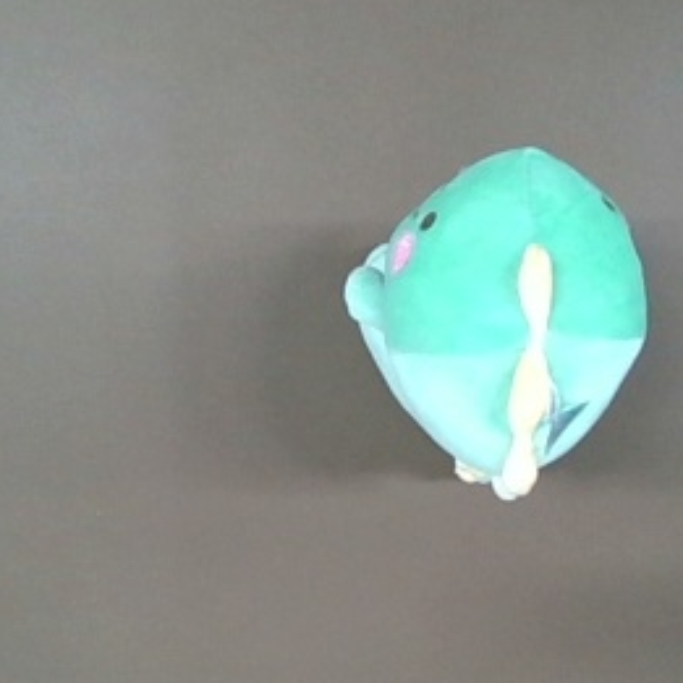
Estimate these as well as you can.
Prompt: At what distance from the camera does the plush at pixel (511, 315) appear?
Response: It's about 363 millimeters away.

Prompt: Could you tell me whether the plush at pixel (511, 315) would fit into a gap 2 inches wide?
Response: No

